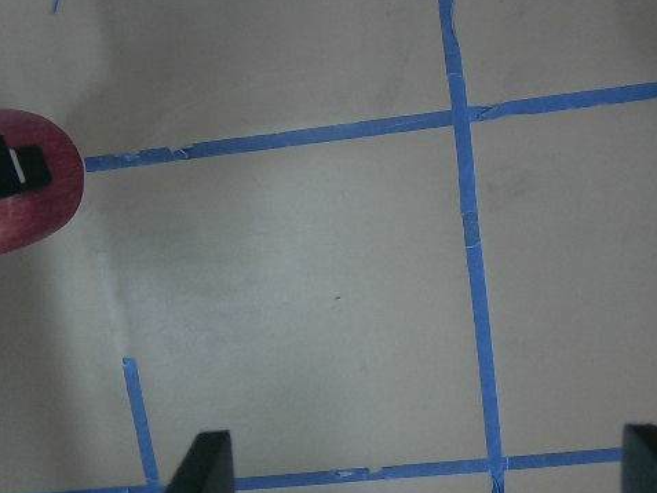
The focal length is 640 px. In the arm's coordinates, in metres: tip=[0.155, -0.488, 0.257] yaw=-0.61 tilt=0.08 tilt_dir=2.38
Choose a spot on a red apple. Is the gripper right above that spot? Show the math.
Red apple: pixel (7, 225)
Where the gripper would land: (426, 260)
Error right in the image ~ -0.211 m
Error up in the image ~ 0.040 m
Image right, in the arm's axes = (cos(yaw), sin(yaw)) = (cos(-0.61), sin(-0.61)) = (0.820, -0.573)
Image up, in the arm's axes = (-sin(yaw), cos(yaw)) = (0.573, 0.820)
Move = error right * image right + error up * image up = -0.211 * (0.820, -0.573) + 0.040 * (0.573, 0.820) = (-0.150, 0.154) m
Goal = tip + move = (0.155, -0.488) + (-0.150, 0.154) = (0.005, -0.334) m
Length of the move = sqrt((-0.150)**2 + 0.154**2) = 0.215 m
Lined up (within 0.02 m)? 0.215 >= 0.02, so no
